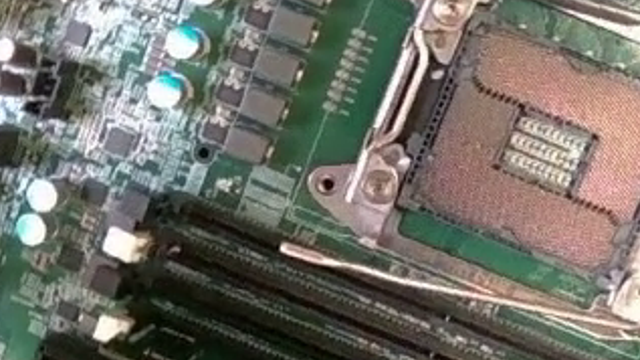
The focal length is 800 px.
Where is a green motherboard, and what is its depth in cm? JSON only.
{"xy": [334, 31], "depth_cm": 19.7}
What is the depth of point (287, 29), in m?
0.192
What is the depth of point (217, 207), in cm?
20.2
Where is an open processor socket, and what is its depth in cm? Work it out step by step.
Position in the image: (546, 140)
Edge pixels: (490, 289), (602, 5)
Apparent size = sqrt((602 - 490)**2 + (289 - 5)**2) = 305 px
True size ~ 7.5 cm
Distance from the camera = focal length * true size / apparent size = 800 * 7.5 / 305 = 19.7 cm
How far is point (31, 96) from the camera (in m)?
0.195
